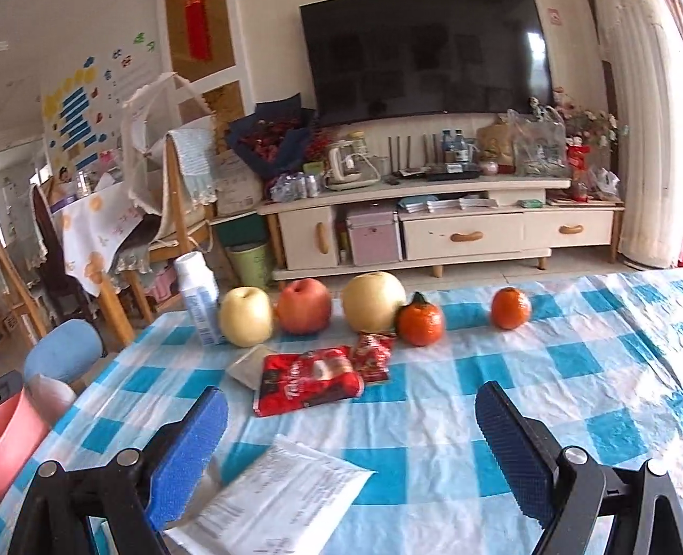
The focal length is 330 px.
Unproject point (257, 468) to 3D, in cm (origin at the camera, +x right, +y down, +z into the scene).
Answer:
(-6.8, 15.0, 22.2)

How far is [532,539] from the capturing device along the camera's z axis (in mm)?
140

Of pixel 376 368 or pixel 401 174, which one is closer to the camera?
pixel 376 368

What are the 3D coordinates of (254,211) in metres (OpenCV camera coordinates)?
(-0.421, -0.318, 1.517)

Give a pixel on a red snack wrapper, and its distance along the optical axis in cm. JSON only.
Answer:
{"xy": [308, 382], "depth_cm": 32.1}

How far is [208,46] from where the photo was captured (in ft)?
4.547

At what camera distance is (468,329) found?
0.382 meters

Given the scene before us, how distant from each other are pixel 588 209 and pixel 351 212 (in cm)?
114.3

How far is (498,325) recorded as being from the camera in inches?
14.56

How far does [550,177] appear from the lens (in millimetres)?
1215

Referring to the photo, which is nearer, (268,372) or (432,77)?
(268,372)

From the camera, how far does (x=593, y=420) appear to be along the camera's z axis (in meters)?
0.210

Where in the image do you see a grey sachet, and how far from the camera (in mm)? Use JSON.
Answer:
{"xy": [248, 367], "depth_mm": 374}

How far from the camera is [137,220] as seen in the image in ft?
4.185

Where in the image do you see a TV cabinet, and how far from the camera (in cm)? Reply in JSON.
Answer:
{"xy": [425, 227], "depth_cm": 136.9}

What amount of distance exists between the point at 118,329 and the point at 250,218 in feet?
2.808

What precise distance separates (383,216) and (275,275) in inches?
23.58

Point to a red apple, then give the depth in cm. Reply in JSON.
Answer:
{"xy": [305, 305], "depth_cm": 41.4}

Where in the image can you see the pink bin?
(9, 451)

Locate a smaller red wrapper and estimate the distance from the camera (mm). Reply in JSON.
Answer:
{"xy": [373, 358], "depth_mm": 336}

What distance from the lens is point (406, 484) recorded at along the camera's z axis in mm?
214

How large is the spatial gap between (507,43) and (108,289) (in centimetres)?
225.1

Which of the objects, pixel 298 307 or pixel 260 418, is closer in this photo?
pixel 260 418
